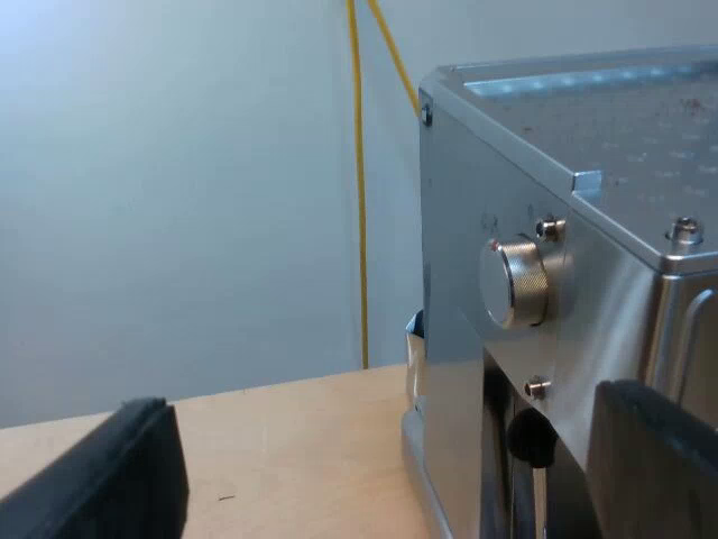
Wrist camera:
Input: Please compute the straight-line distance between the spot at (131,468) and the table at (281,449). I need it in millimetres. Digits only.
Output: 510
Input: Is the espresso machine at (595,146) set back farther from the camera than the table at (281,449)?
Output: Nope
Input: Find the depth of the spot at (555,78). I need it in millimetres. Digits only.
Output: 366
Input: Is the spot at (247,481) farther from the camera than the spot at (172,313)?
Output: Nope
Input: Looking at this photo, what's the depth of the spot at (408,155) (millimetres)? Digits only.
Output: 1089
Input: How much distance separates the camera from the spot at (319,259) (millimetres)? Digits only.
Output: 1137
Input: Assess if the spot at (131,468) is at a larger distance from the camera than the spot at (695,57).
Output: Nope
